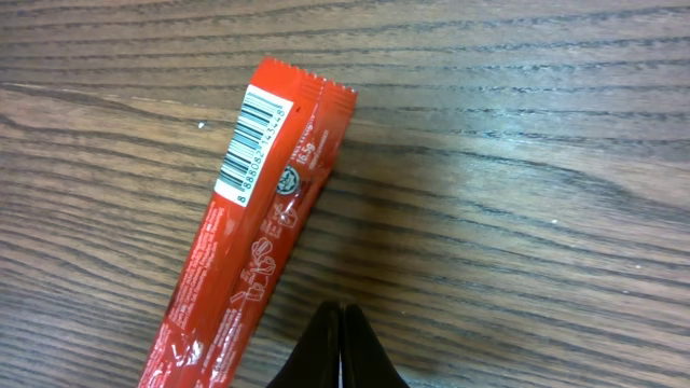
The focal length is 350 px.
Question: Report the point-to-point distance between the point at (60, 132) and the point at (391, 267). I need it in mm. Answer in a sentence.
Answer: The Euclidean distance from the point at (60, 132) to the point at (391, 267) measures 123 mm.

Question: Depth reading at the point at (391, 267)? I need it in mm. Answer in a sentence.
Answer: The point at (391, 267) lies at roughly 103 mm from the camera.

Question: Estimate the extra distance from the camera to the point at (60, 132) compared with the point at (609, 369). I need it in mm. Answer in a sentence.
Answer: The camera's distance to the point at (60, 132) is greater than its distance to the point at (609, 369) by 29 mm.

Question: In this picture, how far from the camera is the point at (542, 72)? I need it in mm. Answer in a sentence.
Answer: The point at (542, 72) appears at a camera distance of 95 mm.

Question: How far is the point at (262, 349) located from the point at (609, 369)? I need it in mm. Answer in a sentence.
Answer: The estimated distance from the point at (609, 369) to the point at (262, 349) is 99 mm.

Question: How far does the point at (514, 155) lie from the point of view of this shot? I need it in mm. Answer in a sentence.
Answer: Measured from the camera, the point at (514, 155) is 97 mm away.

Question: What is the depth value of the point at (146, 19)? I need it in mm. Answer in a sentence.
Answer: Looking through the camera, the point at (146, 19) is about 116 mm away.

